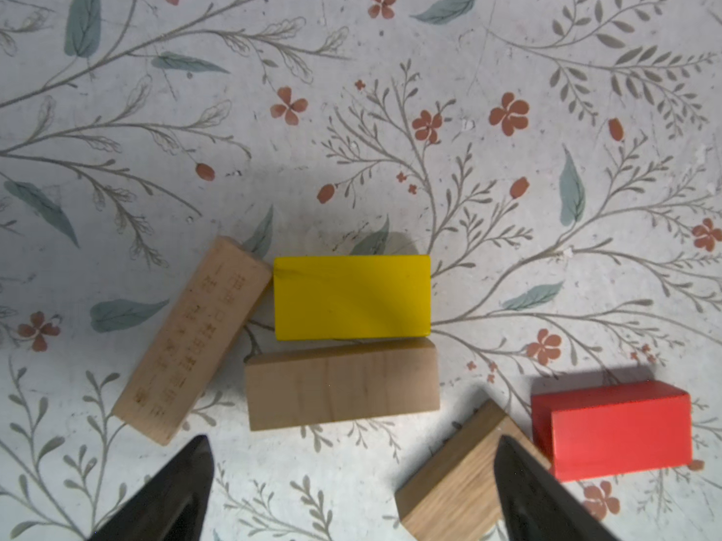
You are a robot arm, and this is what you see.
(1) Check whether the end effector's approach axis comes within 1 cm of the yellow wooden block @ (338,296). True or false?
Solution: False
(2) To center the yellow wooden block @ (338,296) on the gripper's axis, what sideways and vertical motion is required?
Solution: 5 mm to the left, 23 mm up
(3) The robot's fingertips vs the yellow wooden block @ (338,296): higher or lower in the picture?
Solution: Lower
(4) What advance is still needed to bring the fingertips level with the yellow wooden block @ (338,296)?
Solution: 44 mm
